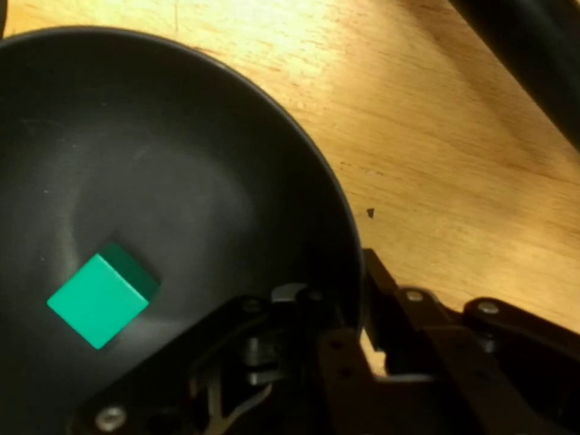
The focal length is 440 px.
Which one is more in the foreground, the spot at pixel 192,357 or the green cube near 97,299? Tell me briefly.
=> Going with the spot at pixel 192,357.
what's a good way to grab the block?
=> pinch it across two opposite side faces
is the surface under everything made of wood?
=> yes, it looks like a light wooden surface with visible grain.
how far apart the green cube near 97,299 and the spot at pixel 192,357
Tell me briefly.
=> Somewhere around 10.0 centimetres.
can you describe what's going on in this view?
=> a dark round bowl or pan sits on a light wooden surface, with a small green block inside it. the black gripper is at the bottom, right by the rim, and part of another black object shows in the top right corner.
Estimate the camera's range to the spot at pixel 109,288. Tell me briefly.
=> Approximately 17.8 centimetres.
